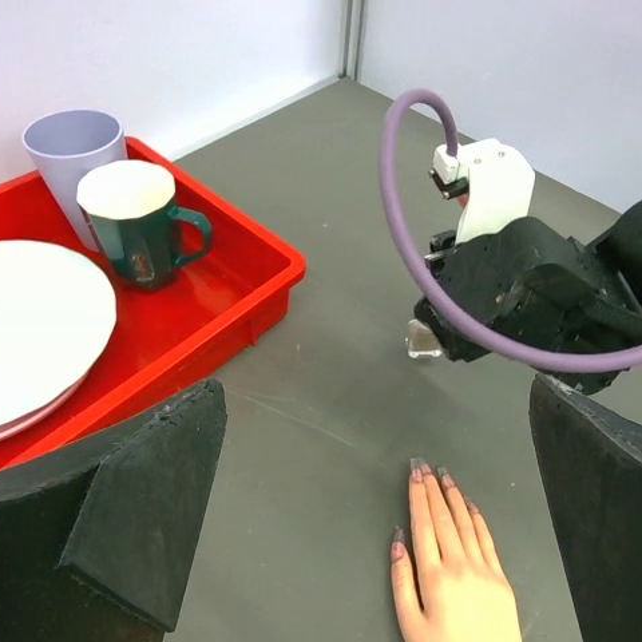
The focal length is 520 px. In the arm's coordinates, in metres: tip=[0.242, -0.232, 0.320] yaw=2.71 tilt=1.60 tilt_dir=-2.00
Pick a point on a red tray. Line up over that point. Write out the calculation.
Red tray: pixel (197, 337)
Going straight down, the gripper lands at: (337, 626)
Offset right in the picture ≈ -0.128 m
Offset up in the picture ≈ 0.187 m
Picture right, in the arm's axes = (cos(yaw), sin(yaw)) = (cos(2.71), sin(2.71)) = (-0.908, 0.418)
Picture up, in the arm's axes = (-sin(yaw), cos(yaw)) = (-0.418, -0.908)
Move = offset right * picture right + offset up * picture up = -0.128 * (-0.908, 0.418) + 0.187 * (-0.418, -0.908) = (0.038, -0.223) m
Goal = tip + move = (0.242, -0.232) + (0.038, -0.223) = (0.280, -0.455) m
Distance to move = sqrt(0.038^2 + (-0.223)^2) = 0.226 m
Lined up already (within 0.02 m)? 0.226 >= 0.02, so no
